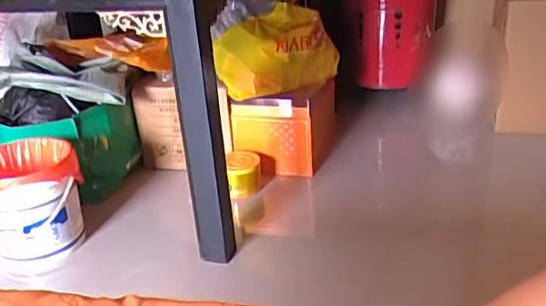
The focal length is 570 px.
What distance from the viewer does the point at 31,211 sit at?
1419mm

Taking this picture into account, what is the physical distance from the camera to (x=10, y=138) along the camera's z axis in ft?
5.25

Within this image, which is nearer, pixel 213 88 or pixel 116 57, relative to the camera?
pixel 213 88

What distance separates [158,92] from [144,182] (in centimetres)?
31.7

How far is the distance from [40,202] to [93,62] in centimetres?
53.2

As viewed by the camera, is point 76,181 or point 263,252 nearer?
point 76,181

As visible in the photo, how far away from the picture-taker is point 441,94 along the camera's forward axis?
2.23 m

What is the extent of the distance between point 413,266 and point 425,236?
149 millimetres

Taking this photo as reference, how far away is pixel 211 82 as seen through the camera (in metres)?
1.36

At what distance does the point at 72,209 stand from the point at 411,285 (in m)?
1.35

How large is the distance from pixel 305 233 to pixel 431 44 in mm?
846

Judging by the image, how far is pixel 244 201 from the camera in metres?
1.74

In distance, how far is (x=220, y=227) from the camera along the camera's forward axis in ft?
4.73

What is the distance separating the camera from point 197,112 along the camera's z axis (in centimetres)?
135.0

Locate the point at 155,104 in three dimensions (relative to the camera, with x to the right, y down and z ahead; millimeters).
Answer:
(-380, -156, 1834)

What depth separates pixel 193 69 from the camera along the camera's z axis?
1286 mm

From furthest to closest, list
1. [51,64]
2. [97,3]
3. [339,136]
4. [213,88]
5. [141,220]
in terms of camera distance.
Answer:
[339,136] > [141,220] > [51,64] > [213,88] > [97,3]

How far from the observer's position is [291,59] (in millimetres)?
1772

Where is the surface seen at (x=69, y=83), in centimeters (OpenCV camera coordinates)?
(-60.1, -20.7, 167.2)

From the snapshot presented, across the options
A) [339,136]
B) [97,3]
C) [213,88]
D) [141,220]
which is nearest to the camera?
[97,3]

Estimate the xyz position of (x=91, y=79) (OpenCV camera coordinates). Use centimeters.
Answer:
(-53.4, -21.6, 166.4)

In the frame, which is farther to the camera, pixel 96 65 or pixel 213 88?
pixel 96 65

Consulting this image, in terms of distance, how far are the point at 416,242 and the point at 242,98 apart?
2.922ft
